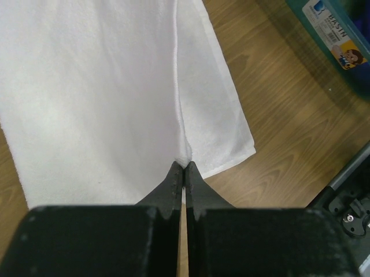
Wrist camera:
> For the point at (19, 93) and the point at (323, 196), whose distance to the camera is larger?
point at (323, 196)
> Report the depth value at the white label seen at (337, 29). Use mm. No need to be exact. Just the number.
332
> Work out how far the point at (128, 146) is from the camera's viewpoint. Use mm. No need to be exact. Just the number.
296
